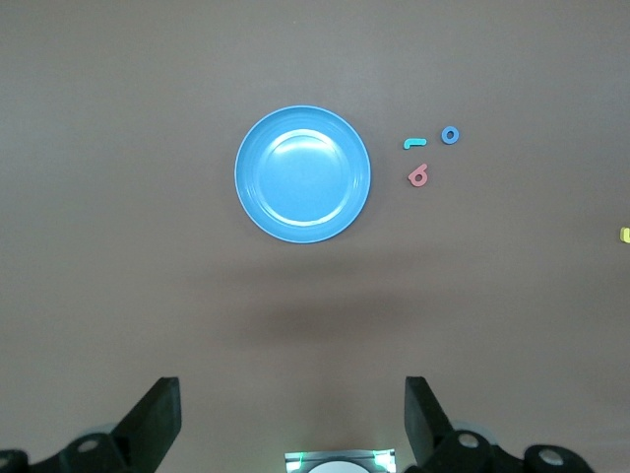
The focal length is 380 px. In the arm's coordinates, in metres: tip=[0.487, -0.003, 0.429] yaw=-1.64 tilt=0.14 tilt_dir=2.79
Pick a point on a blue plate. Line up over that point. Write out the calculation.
Blue plate: at (302, 162)
Where the gripper would land: (322, 218)
Offset right in the image ~ -0.029 m
Offset up in the image ~ 0.083 m
Image right, in the arm's axes = (cos(yaw), sin(yaw)) = (cos(-1.64), sin(-1.64)) = (-0.069, -0.998)
Image up, in the arm's axes = (-sin(yaw), cos(yaw)) = (0.998, -0.069)
Move = offset right * image right + offset up * image up = -0.029 * (-0.069, -0.998) + 0.083 * (0.998, -0.069) = (0.085, 0.023) m
Goal = tip + move = (0.487, -0.003) + (0.085, 0.023) = (0.572, 0.020) m
Distance to move = sqrt(0.085**2 + 0.023**2) = 0.088 m
Lined up before moving (within 0.02 m)? 0.088 >= 0.02, so no
